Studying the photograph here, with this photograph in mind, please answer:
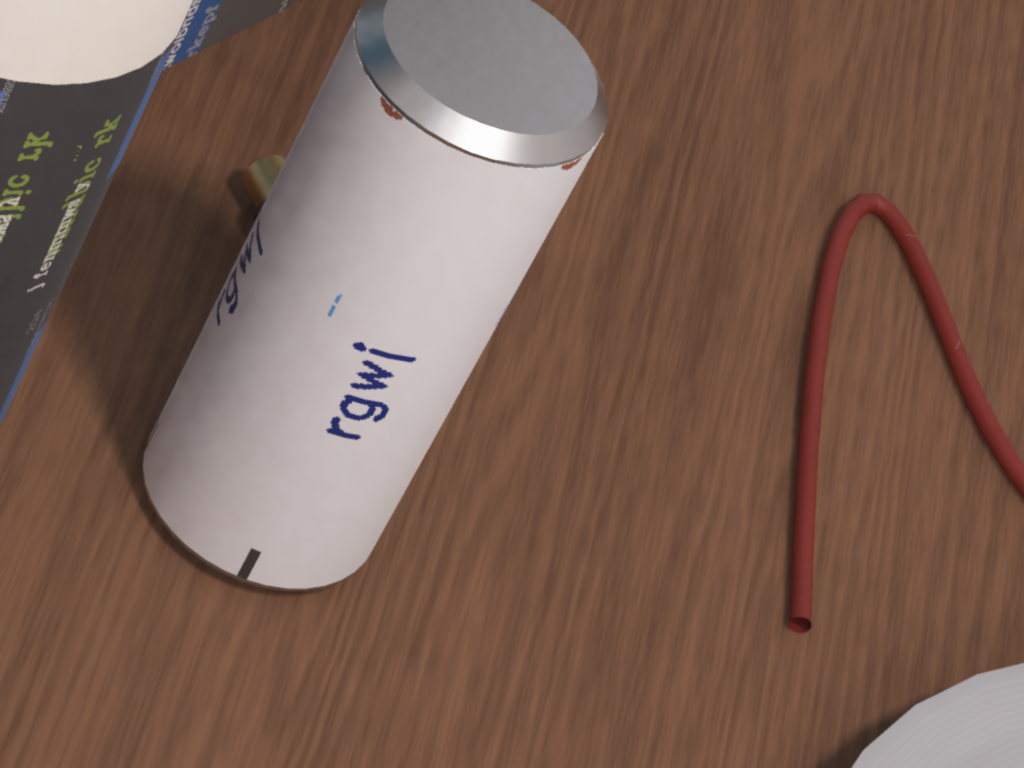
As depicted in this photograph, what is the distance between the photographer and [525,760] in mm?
871

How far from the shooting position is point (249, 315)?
2.744 feet

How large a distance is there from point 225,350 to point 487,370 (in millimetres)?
121

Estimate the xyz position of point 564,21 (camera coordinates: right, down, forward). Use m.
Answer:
(0.013, -0.092, 1.061)

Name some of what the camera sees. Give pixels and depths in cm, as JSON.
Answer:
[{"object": "can", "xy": [371, 284], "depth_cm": 81.4}]

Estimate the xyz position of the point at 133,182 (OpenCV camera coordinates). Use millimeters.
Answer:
(-86, -46, 951)

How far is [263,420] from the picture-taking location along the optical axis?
84.2 cm

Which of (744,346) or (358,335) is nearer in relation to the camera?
(358,335)

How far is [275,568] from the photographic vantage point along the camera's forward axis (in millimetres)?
866

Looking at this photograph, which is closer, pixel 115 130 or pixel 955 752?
pixel 115 130

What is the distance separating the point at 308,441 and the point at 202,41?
0.18 meters

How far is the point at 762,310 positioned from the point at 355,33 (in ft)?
0.76

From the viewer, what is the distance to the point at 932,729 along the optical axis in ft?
2.94

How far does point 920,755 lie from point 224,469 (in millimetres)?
163

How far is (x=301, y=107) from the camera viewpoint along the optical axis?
99.4 cm

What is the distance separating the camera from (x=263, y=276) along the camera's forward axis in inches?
32.72

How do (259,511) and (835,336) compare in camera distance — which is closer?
(259,511)

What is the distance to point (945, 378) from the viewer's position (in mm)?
1020
